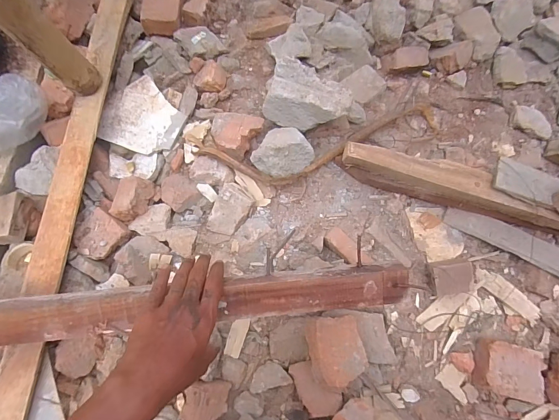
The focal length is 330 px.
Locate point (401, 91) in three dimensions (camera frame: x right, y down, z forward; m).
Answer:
(0.268, -0.261, 0.737)

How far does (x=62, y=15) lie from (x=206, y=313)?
2.283 ft

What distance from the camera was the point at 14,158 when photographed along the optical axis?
64.5cm

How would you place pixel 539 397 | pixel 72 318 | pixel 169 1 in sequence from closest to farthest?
1. pixel 72 318
2. pixel 539 397
3. pixel 169 1

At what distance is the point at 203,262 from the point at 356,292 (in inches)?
7.87

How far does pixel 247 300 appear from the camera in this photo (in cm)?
41.9

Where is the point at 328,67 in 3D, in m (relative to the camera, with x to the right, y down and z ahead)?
(0.108, -0.315, 0.740)

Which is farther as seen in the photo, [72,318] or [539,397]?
[539,397]

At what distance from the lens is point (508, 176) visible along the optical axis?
22.88 inches

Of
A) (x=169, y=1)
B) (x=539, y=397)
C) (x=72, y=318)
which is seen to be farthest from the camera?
(x=169, y=1)

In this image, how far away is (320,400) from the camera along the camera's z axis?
54.6 cm

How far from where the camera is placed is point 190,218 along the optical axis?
649mm

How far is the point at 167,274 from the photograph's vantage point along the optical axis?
0.42m

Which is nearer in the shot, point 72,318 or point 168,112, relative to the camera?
point 72,318

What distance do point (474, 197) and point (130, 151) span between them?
0.68m

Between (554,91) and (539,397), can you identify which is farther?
(554,91)

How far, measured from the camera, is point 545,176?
0.58 m

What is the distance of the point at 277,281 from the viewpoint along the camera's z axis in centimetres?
41.9

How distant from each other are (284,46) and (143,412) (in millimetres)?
685

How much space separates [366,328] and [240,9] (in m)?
0.74

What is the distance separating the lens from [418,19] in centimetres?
74.2

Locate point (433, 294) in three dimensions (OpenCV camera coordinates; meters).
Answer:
(0.291, 0.159, 0.633)

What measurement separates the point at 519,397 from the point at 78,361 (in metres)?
0.74
